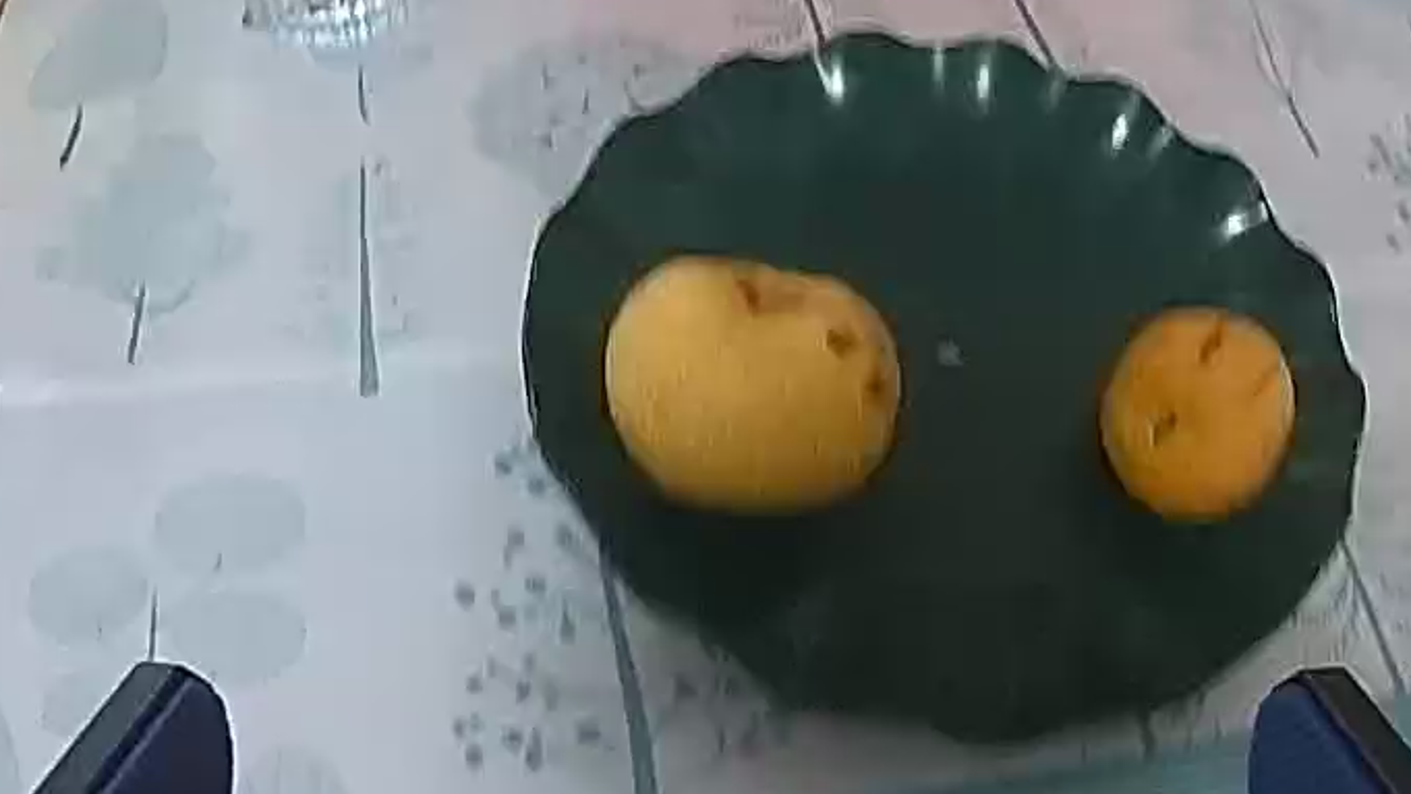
Seen from the camera, does reaching the smaller yellow fruit at <1200, 415> from its right put the hand between the pear and the smaller yellow fruit at <1200, 415>?
no

Would moving the smaller yellow fruit at <1200, 415> a bit to the left, as the camera sees it, bring it sideways closer to the pear?
yes

True or false: the green plate at <941, 643> is not larger than the pear in real life?
false

If a camera's view just spans the pear, would the green plate at <941, 643> at that same distance fit inside it too?
no

